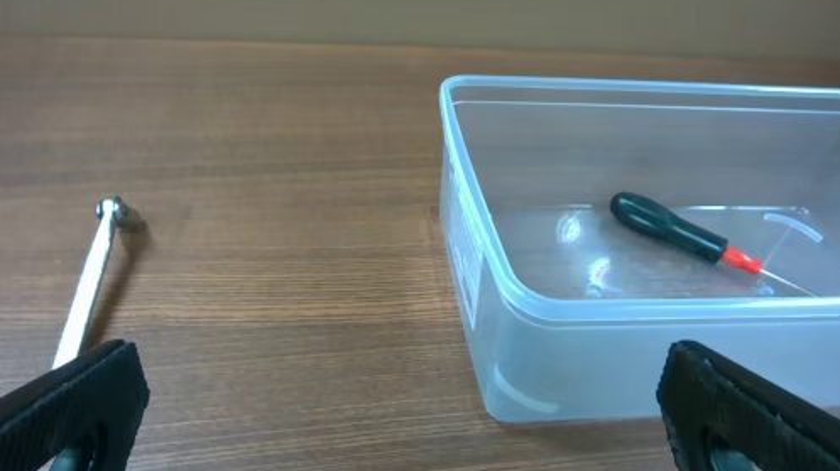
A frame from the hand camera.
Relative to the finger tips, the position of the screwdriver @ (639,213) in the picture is higher.
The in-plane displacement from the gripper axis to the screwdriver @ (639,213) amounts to 15.8 cm right and 11.6 cm down.
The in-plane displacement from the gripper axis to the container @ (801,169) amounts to 28.5 cm right and 9.8 cm down.
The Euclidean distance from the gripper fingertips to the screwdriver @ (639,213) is 31.9 cm.
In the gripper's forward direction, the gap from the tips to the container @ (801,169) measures 28.4 cm.
